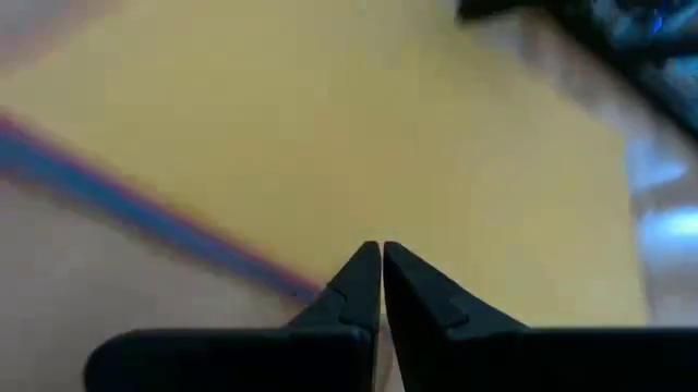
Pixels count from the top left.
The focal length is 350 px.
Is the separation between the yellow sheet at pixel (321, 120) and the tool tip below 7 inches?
Yes.
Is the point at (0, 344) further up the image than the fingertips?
No.
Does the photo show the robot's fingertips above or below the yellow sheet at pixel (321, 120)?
Below.
